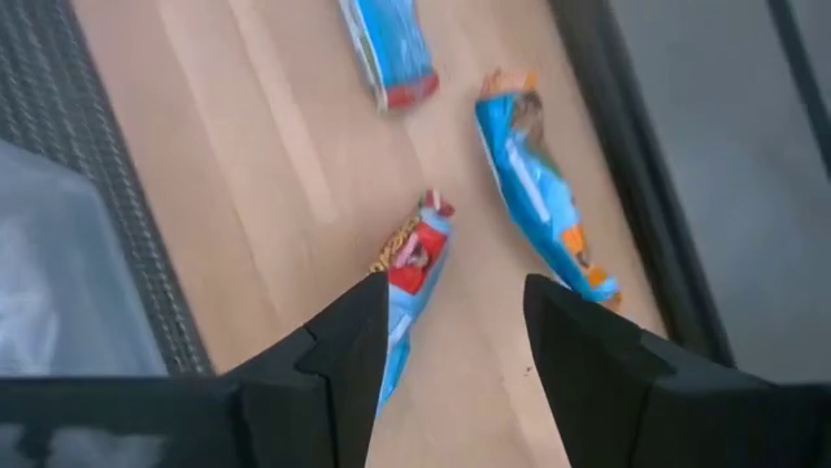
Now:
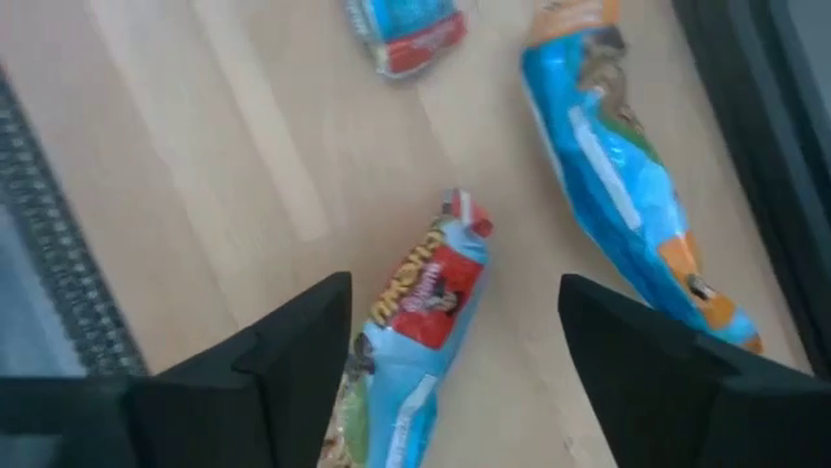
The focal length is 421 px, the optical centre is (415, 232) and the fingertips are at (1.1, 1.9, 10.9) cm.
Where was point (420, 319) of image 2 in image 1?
[403, 273]
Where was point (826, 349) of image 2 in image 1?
[664, 294]
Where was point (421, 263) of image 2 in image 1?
[405, 235]
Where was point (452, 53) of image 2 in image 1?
[430, 101]
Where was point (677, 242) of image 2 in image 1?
[572, 231]
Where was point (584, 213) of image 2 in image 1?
[514, 210]
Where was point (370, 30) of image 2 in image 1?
[377, 81]
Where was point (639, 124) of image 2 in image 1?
[549, 152]
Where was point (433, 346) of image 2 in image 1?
[411, 292]
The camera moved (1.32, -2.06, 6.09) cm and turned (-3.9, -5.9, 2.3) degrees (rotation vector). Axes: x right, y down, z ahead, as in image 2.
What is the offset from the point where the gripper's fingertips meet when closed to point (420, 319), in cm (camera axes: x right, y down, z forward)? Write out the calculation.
Same point in image 1: (403, 273)
Lens distortion: small
With the camera's turn undone = (403, 273) rotated by (3.9, 5.9, -2.3) degrees = (447, 244)
Parallax in y = 244 - 319 = -75 px
Pixels from centre = 244 - 232 = 12 px
Depth = (focal length * move down - pixels from centre * move ahead) / parallax = (421 * (-2.06) - 12 * 6.09) / (-75) = (-867.26 - 73.08) / (-75) = -940.34 / (-75) = 12.5 cm
Right of the camera = (x - centre x) * depth / focal length = (420 - 415) * 12.5 / 421 = 0.1 cm
Down from the camera = (y - centre y) * depth / focal length = (319 - 232) * 12.5 / 421 = 2.6 cm
From the fingertips = (right, down, depth) - fingertips = (0.1, 2.6, 12.5) - (1.1, 1.9, 10.9) = (-1.0, 0.7, 1.6) cm
Between the fingers? maybe
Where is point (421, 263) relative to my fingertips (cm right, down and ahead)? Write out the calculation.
Same point in image 1: (405, 235)
Lens distortion: small
With the camera's turn undone = (405, 235) rotated by (3.9, 5.9, -2.3) degrees = (448, 206)
Parallax in y = 206 - 263 = -57 px
Pixels from centre = 206 - 232 = -26 px
Depth = (focal length * move down - pixels from centre * move ahead) / parallax = (421 * (-2.06) - (-26) * 6.09) / (-57) = (-867.26 - (-158.34)) / (-57) = -708.92 / (-57) = 12.4 cm
Right of the camera = (x - centre x) * depth / focal length = (421 - 415) * 12.4 / 421 = 0.2 cm
Down from the camera = (y - centre y) * depth / focal length = (263 - 232) * 12.4 / 421 = 0.9 cm
From the fingertips = (right, down, depth) - fingertips = (0.2, 0.9, 12.4) - (1.1, 1.9, 10.9) = (-0.9, -1.0, 1.5) cm
Between the fingers? no
